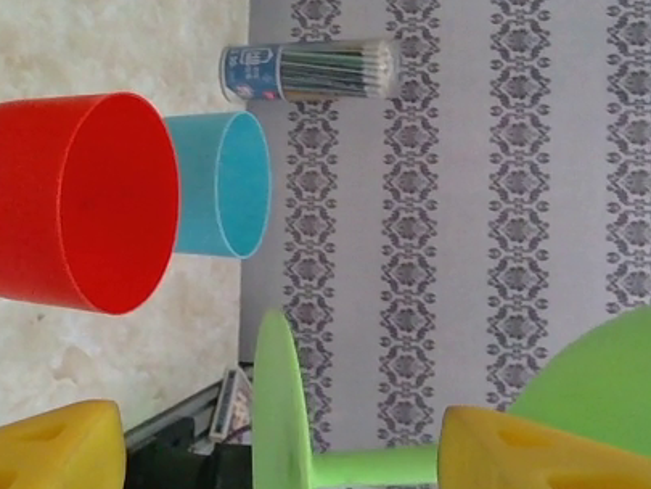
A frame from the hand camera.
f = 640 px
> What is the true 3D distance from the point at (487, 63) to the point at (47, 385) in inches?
Just about 25 inches.
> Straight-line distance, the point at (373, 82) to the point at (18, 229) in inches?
Approximately 21 inches.
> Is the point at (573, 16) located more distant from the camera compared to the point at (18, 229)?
Yep
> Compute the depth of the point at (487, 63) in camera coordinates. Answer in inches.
Somewhere near 32 inches.
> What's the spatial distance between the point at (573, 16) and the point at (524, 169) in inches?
Around 8 inches, point to point.
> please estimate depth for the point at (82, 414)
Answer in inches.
Roughly 3 inches.
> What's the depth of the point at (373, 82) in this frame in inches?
The camera is 27 inches from the point at (373, 82).
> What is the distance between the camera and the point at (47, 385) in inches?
Around 17 inches.
